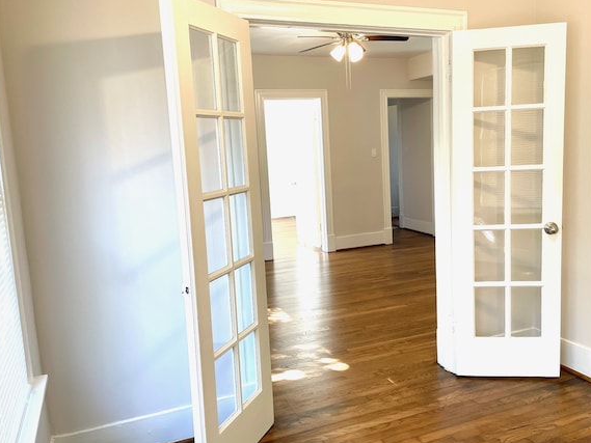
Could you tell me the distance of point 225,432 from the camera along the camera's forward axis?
7.18 feet

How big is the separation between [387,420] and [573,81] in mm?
2227

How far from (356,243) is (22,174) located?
17.0 feet

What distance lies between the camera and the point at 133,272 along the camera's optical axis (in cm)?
234

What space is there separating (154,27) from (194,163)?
0.78 metres

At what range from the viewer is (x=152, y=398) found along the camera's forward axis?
2450 mm

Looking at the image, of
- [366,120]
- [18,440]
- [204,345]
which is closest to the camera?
[18,440]

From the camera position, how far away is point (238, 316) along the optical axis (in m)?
2.31

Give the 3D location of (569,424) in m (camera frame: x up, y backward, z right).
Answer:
(-1.04, -2.47, 1.40)

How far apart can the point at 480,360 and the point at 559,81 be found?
1.72m

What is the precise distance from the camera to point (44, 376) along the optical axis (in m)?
2.14

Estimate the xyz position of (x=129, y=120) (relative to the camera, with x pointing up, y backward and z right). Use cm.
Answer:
(47, -225, -77)

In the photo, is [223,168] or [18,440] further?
[223,168]

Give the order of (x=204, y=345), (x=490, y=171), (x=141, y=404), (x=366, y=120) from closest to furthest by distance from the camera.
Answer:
(x=204, y=345) → (x=141, y=404) → (x=490, y=171) → (x=366, y=120)

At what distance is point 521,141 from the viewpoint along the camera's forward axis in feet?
9.34

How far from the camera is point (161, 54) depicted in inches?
89.2

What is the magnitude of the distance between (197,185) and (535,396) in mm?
2245

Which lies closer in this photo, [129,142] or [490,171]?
[129,142]

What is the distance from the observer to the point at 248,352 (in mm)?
2424

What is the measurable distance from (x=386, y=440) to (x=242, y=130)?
1.69 metres

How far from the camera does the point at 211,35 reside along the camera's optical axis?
6.75 feet

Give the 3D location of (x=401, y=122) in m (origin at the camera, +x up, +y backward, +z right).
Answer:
(1.64, -7.99, 1.76)

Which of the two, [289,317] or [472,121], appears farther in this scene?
[289,317]
